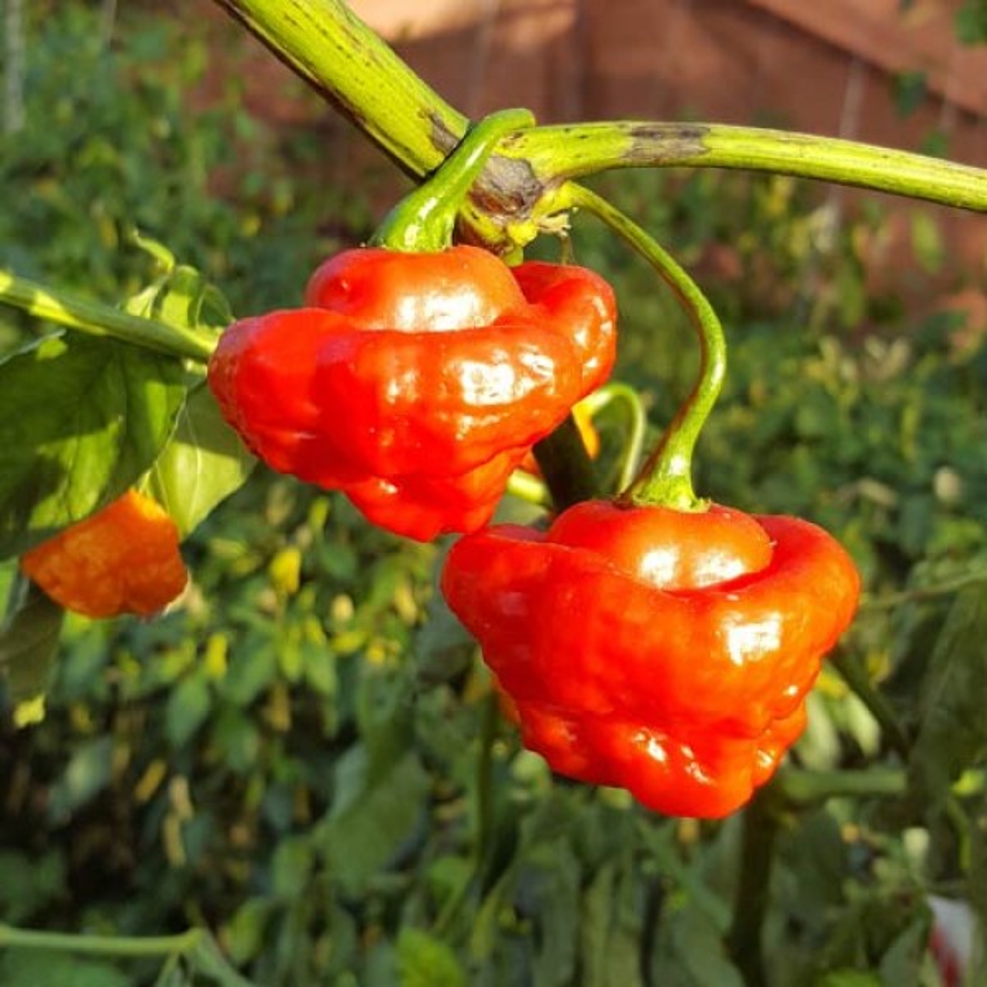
The ripe red pepper at pixel (657,642) is roughly forty-four millimetres across.
A string stretched from the ripe red pepper at pixel (657,642) to the thick green stem at pixel (709,380) would measure thirty-two millimetres.
The thick green stem at pixel (709,380) appears at a camera distance of three hundred eleven millimetres.
From the look of it, the ripe red pepper at pixel (657,642) is three hundred five millimetres from the camera.
